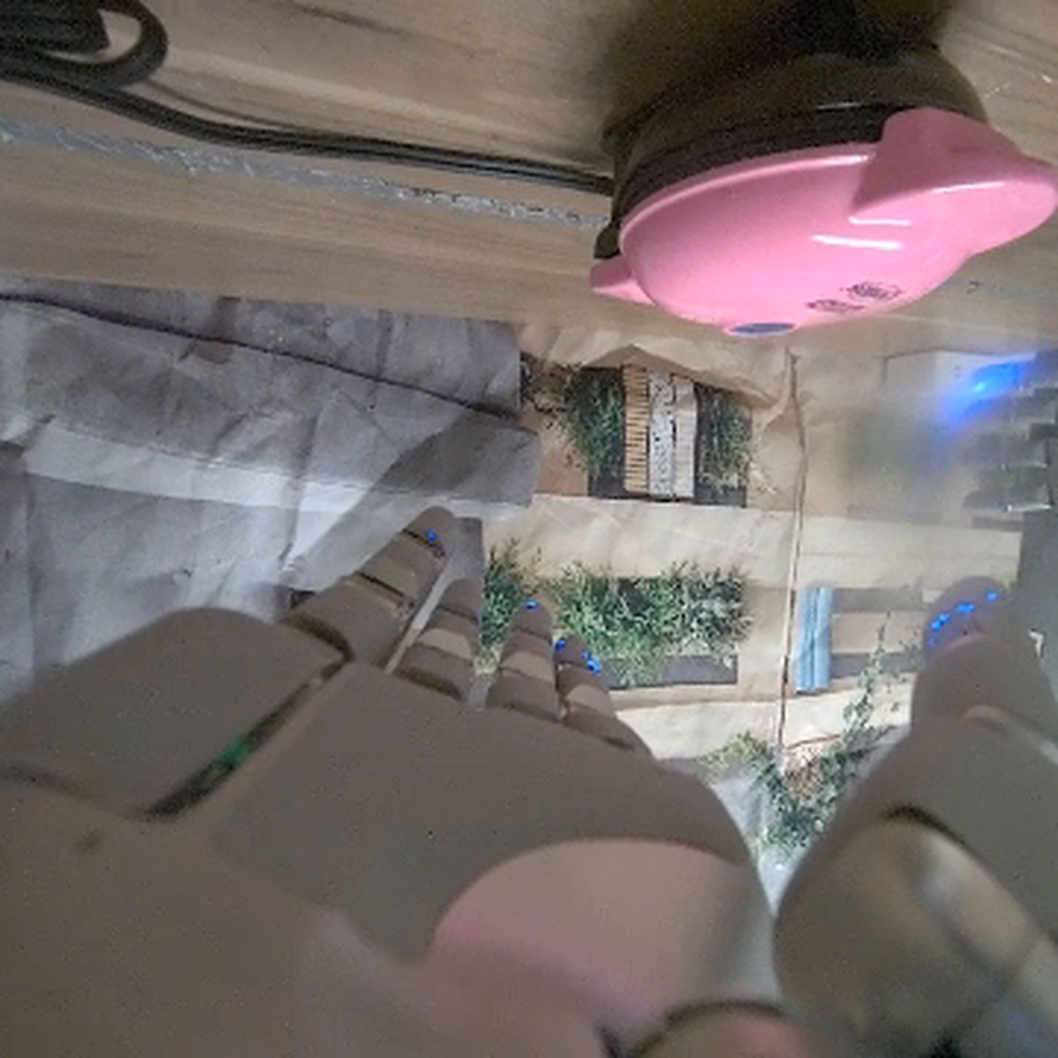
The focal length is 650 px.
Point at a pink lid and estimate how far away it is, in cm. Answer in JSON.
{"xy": [806, 236], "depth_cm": 18.5}
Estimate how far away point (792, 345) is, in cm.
77.5
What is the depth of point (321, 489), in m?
0.57
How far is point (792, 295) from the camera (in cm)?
21.1
